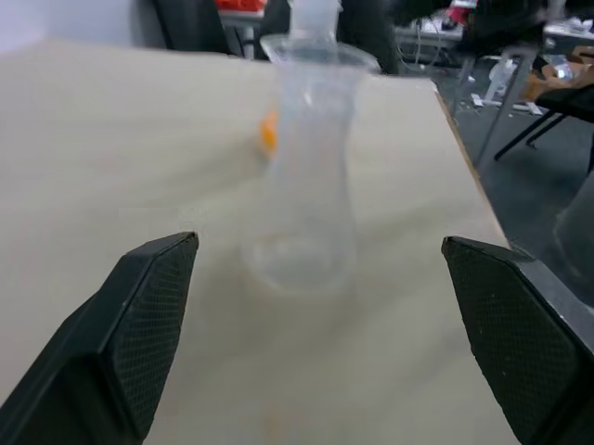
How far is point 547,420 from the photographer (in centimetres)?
6.2

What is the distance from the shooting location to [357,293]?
23.1 centimetres

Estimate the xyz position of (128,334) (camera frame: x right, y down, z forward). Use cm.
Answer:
(-2.8, 1.8, 6.1)

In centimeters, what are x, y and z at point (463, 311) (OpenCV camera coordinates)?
(4.2, 2.2, 9.2)

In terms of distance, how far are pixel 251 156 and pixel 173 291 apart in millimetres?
299

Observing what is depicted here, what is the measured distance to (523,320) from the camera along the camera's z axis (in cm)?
6.7

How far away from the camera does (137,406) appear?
0.210 ft

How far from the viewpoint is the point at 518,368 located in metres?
0.068

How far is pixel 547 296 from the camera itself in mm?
64

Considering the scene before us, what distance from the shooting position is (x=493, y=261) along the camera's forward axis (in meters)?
0.078

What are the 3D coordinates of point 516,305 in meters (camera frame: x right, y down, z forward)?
(0.042, 0.016, 0.070)

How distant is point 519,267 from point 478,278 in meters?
0.013

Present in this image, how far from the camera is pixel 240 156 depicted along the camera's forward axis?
36.7 centimetres

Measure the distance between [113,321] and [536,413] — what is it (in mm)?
74

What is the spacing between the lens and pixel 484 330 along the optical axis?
0.264 ft

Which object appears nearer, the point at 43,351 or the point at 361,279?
the point at 43,351

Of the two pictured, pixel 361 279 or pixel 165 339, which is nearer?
pixel 165 339

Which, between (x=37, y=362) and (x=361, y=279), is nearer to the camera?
(x=37, y=362)

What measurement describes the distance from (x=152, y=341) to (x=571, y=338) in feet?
0.237
